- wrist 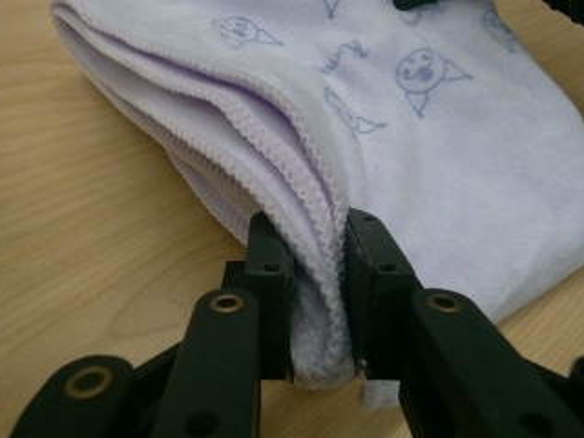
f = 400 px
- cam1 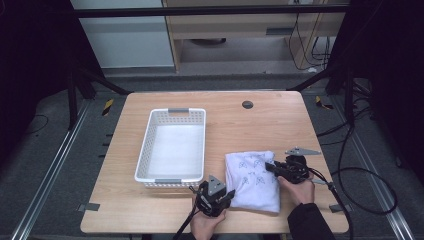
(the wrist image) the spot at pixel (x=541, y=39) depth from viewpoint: 29cm.
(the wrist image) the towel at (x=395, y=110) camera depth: 15cm.
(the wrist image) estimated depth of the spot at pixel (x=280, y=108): 10cm.
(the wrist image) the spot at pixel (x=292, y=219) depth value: 9cm.
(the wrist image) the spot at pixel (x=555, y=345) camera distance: 15cm.
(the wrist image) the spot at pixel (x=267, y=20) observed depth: 17cm.
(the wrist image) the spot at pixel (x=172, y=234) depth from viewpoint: 13cm.
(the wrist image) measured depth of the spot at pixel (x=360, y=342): 8cm.
